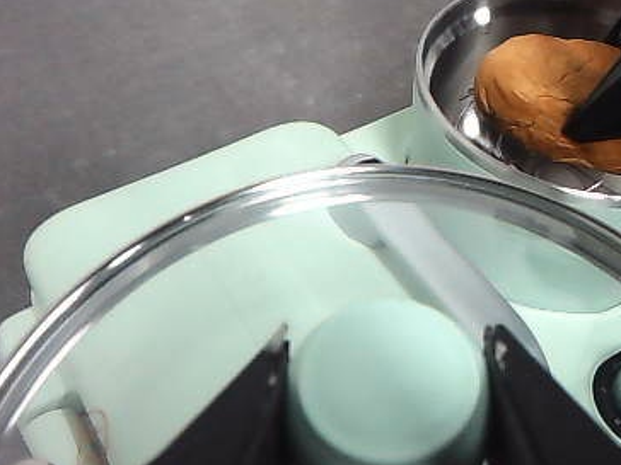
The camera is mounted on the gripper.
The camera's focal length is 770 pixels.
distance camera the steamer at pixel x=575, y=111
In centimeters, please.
Approx. 36 cm
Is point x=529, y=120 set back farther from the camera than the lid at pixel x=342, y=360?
Yes
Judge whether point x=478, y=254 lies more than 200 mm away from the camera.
Yes
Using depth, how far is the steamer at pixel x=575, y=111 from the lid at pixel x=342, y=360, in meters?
Approx. 0.29 m
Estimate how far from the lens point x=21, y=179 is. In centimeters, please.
Approx. 51 cm
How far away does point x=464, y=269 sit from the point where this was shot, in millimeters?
Approx. 315 mm
